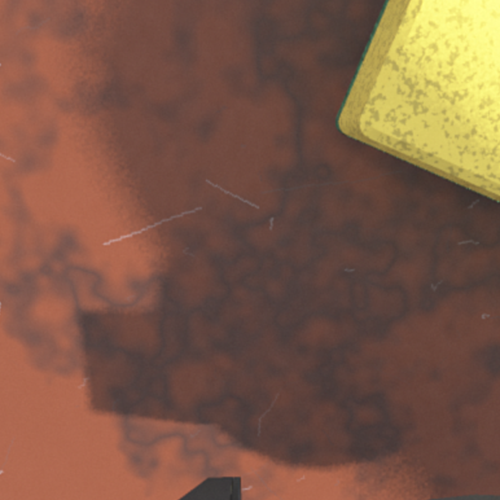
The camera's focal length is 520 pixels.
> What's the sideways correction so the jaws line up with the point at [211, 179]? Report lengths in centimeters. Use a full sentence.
The left-right offset of the point at [211, 179] with respect to the end effector is 4.8 centimeters to the left.
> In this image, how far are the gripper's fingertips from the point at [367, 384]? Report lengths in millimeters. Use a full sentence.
The point at [367, 384] sits 32 millimeters from the gripper's fingertips.
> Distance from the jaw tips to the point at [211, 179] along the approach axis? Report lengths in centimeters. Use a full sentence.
The along-axis distance from the fingertips to the point at [211, 179] works out to 2.8 centimeters.
